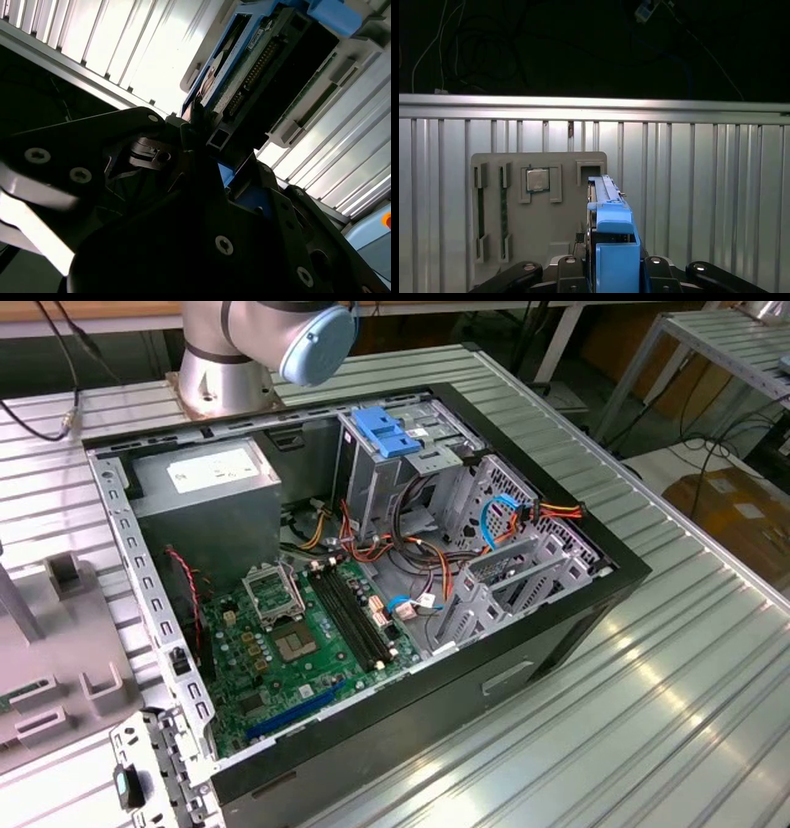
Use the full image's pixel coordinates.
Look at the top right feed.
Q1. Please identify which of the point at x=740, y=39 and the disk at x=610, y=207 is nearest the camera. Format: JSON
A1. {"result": "disk at x=610, y=207"}

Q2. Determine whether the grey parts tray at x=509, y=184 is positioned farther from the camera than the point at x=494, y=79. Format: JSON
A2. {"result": false}

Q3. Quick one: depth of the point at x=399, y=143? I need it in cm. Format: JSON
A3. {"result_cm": 36.0}

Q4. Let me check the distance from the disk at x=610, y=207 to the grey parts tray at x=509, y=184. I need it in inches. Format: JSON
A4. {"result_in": 10.8}

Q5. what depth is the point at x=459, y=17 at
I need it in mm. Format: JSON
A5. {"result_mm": 1151}

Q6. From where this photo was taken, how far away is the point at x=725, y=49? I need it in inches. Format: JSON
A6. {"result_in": 49.3}

